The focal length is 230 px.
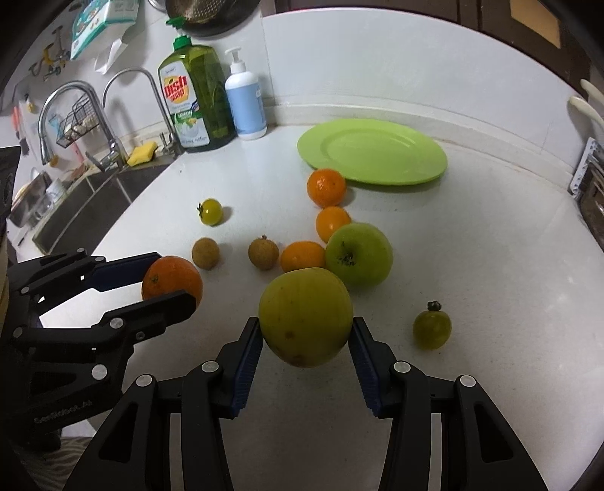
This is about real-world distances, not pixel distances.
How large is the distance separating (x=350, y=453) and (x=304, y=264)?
13.9 cm

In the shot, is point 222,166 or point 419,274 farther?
point 222,166

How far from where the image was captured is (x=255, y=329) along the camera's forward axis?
0.099 metres

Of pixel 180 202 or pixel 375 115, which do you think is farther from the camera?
pixel 375 115

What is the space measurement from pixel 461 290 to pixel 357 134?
300 millimetres

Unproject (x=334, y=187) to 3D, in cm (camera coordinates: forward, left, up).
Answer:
(22.0, -2.9, 7.1)

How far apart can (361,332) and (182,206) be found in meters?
0.287

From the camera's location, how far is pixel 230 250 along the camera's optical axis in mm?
221

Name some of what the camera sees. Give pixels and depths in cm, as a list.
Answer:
- yellow-green apple (305, 316): 8.7 cm

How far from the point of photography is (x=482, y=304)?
0.157 metres

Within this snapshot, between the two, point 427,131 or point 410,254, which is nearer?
point 410,254

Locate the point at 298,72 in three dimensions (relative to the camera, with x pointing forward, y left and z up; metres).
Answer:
(0.336, 0.012, 0.352)

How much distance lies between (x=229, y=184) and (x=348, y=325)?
270 millimetres

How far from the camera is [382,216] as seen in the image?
0.230 metres

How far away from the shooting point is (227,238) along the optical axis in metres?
0.233

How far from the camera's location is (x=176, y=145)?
425mm

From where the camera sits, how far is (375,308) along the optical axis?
0.561ft

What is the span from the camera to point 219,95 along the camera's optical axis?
32.4cm
